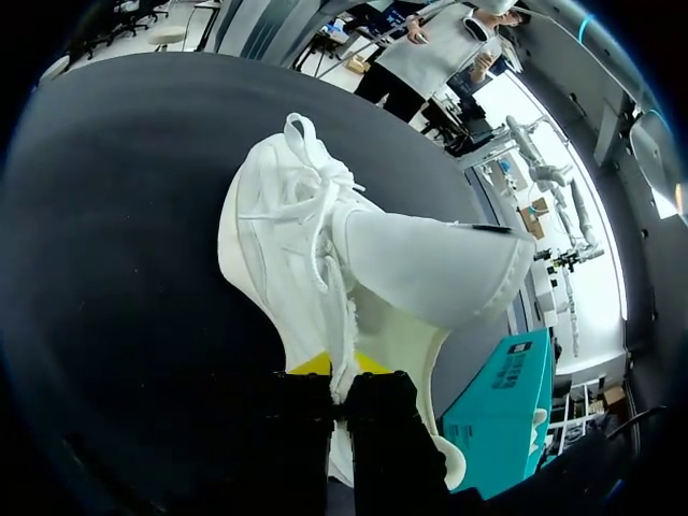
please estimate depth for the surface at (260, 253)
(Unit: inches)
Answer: 5.6
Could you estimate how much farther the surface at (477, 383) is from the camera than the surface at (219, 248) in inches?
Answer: 6.1
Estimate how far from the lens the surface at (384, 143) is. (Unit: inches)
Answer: 16.1
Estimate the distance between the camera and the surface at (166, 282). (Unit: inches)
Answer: 5.2
